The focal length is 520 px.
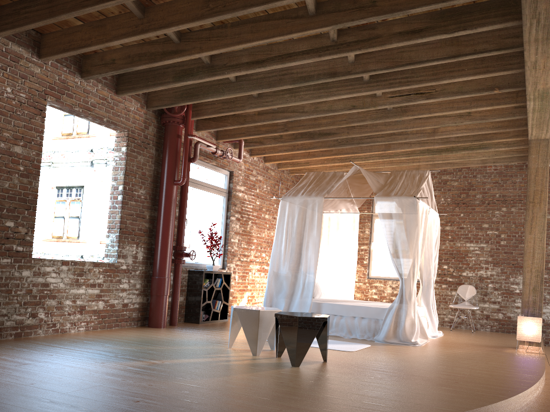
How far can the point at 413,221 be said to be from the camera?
7.40m

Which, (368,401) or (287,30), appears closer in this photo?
(368,401)

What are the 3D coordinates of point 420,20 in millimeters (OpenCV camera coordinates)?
(1449, -1849, 5287)

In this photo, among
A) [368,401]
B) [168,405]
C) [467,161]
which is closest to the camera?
[168,405]

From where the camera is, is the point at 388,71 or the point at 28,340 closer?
the point at 28,340

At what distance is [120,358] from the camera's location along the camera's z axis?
486cm

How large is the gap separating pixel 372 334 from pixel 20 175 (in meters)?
4.95

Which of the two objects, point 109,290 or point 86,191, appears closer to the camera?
point 109,290

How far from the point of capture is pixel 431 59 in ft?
18.9

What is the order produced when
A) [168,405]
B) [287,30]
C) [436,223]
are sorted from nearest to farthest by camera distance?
1. [168,405]
2. [287,30]
3. [436,223]

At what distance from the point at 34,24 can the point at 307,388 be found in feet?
14.0

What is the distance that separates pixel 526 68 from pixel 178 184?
4.69 m

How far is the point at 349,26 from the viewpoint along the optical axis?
16.6 feet

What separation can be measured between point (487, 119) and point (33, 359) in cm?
663

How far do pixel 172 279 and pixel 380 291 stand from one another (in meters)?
4.92

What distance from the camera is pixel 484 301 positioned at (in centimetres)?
1001

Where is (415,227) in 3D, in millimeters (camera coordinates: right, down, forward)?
(2025, 304, 7385)

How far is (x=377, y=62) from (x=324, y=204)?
385cm

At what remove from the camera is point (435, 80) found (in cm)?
631

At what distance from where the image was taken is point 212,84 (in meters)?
7.10

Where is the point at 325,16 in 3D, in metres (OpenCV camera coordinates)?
(0.48, -1.81, 5.11)

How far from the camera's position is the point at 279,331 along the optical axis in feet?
17.8

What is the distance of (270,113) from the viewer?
800cm
